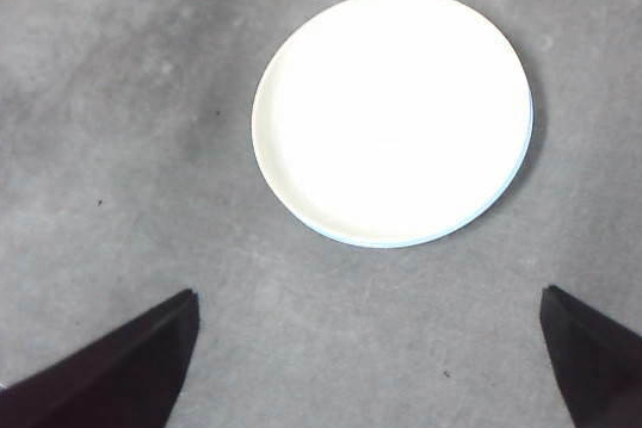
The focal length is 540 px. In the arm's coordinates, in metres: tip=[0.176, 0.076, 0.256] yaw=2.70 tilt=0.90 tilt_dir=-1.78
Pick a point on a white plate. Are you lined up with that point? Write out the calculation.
White plate: pixel (393, 119)
Spot straight below the gripper: (480, 408)
Gap right in the image ≈ -0.046 m
Gap up in the image ≈ 0.206 m
Image right, in the arm's axes = (cos(yaw), sin(yaw)) = (cos(2.70), sin(2.70)) = (-0.904, 0.427)
Image up, in the arm's axes = (-sin(yaw), cos(yaw)) = (-0.427, -0.904)
Move = gap right × image right + gap up × image up = -0.046 × (-0.904, 0.427) + 0.206 × (-0.427, -0.904) = (-0.046, -0.206) m
New position = tip + move = (0.176, 0.076) + (-0.046, -0.206) = (0.130, -0.130) m
Length of the move = √((-0.046)² + (-0.206)²) = 0.211 m
Lined up (within 0.02 m)? 0.211 ≥ 0.02, so no
